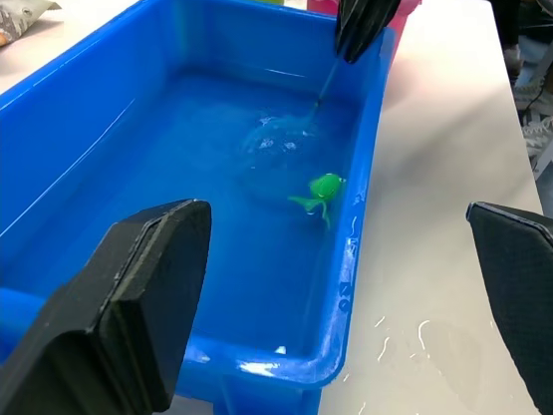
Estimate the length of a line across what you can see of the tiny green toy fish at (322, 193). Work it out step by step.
Real span ≈ 3.0 cm
Edge pixels: (309, 211), (336, 175)
Apparent span = √((336 - 309)² + (211 - 175)²) = 45 px
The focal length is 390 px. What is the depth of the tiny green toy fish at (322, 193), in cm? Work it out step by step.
Depth = focal length · real span / apparent span = 390 · 3.0 / 45 = 26.0 cm
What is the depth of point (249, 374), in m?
0.126
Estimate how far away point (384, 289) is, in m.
0.236
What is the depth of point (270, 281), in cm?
21.7
